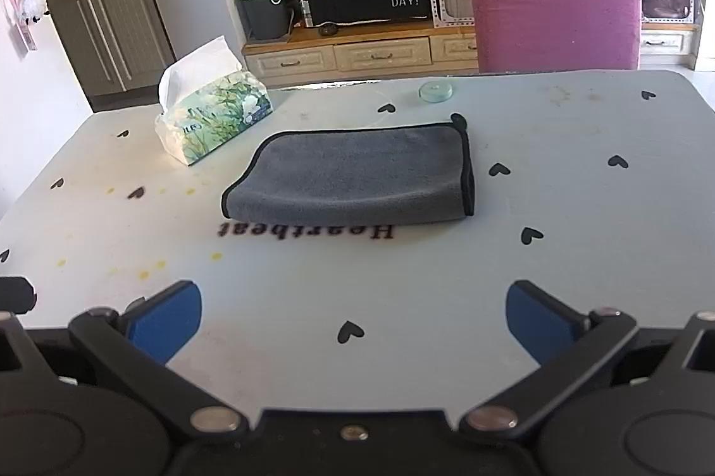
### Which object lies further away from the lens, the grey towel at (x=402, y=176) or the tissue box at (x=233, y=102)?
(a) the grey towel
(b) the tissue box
(b)

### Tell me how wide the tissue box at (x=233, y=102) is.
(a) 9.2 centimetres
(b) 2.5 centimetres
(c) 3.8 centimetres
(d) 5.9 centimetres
(a)

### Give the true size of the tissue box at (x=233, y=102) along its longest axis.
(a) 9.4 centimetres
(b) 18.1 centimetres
(b)

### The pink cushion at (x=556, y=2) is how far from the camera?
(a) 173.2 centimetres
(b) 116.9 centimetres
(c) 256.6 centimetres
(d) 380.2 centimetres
(a)

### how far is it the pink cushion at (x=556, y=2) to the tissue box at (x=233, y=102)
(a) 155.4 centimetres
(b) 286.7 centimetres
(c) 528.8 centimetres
(a)

